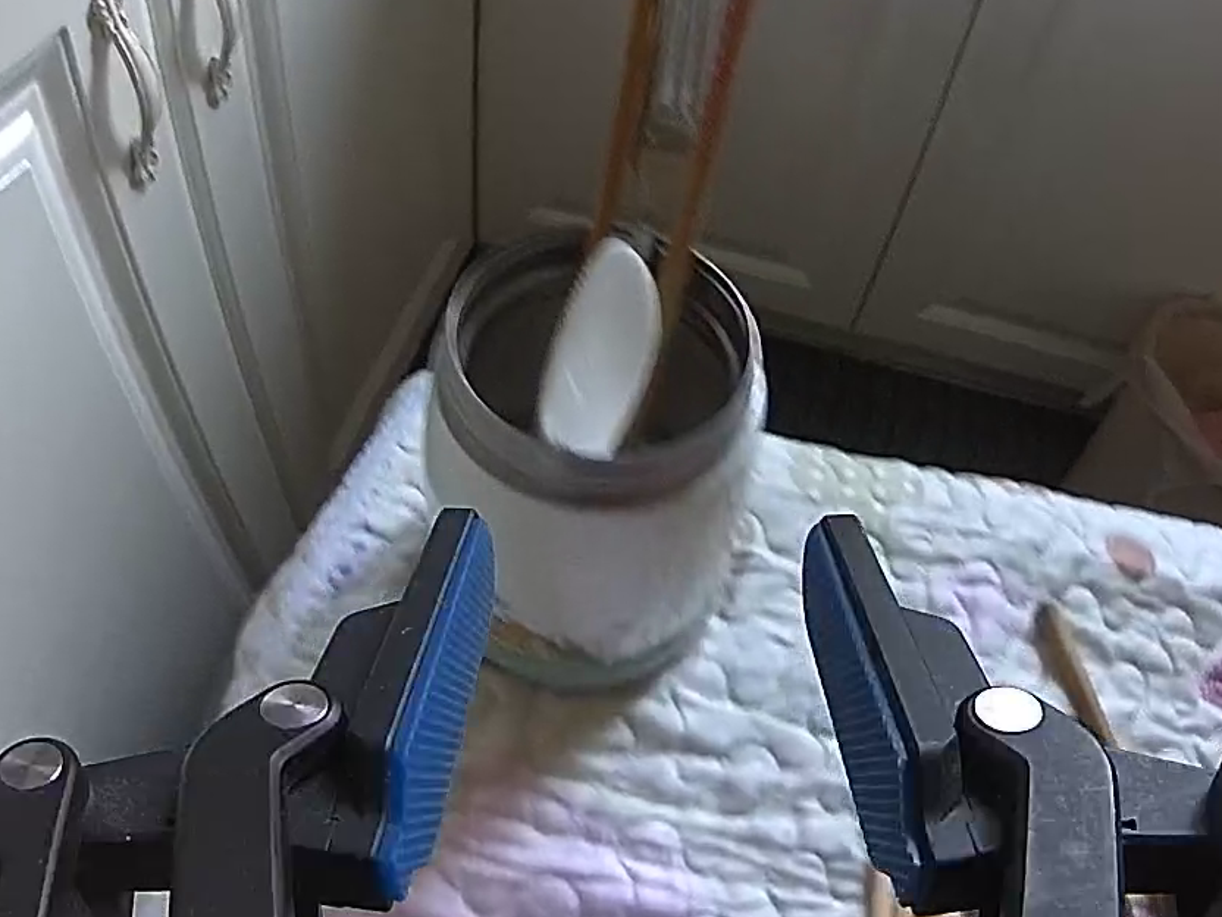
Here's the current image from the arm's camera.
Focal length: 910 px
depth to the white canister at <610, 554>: 227 millimetres
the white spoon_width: 26 millimetres
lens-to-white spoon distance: 217 millimetres
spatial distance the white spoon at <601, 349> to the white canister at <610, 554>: 54 millimetres
